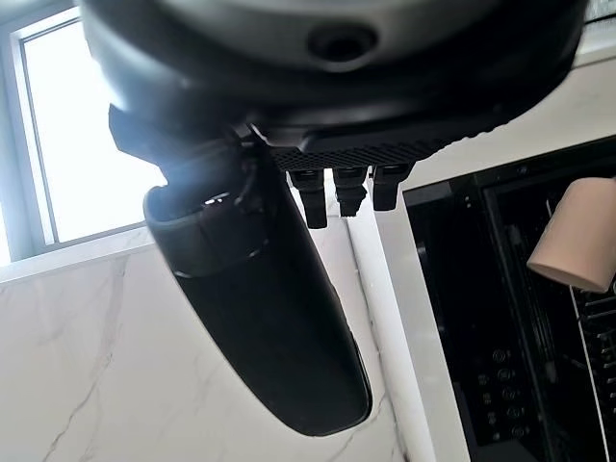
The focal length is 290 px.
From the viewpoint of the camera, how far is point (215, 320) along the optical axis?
0.214 ft

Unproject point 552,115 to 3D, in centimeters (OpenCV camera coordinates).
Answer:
(31.6, -15.9, 37.2)

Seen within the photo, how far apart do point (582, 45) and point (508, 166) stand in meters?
0.201

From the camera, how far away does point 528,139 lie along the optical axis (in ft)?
1.230

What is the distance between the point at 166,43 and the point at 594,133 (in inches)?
20.24

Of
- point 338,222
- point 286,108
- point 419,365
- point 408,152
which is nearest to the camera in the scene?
point 286,108

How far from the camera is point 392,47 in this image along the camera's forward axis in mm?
43

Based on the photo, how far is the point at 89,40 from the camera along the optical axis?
0.046m

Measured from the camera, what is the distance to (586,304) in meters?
0.373

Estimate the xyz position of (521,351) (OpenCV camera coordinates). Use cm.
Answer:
(27.0, 14.1, 36.6)

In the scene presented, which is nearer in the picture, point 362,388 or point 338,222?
point 362,388

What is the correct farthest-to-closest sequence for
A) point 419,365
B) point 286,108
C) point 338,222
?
point 338,222 > point 419,365 > point 286,108

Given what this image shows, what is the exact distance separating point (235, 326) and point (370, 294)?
0.655 m

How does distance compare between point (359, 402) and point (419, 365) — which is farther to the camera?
point (419, 365)

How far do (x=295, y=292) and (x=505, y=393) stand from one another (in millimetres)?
425

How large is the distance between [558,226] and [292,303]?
1.325ft

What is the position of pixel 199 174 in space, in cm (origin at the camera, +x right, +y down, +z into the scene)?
(-2.0, -1.2, 5.5)

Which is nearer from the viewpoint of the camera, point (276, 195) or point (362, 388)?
point (276, 195)

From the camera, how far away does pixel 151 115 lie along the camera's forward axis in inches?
1.96

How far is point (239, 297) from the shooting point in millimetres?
62

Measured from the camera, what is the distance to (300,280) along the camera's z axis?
2.59 inches

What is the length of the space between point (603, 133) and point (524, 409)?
0.362 meters

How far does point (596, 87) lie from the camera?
1.208 feet
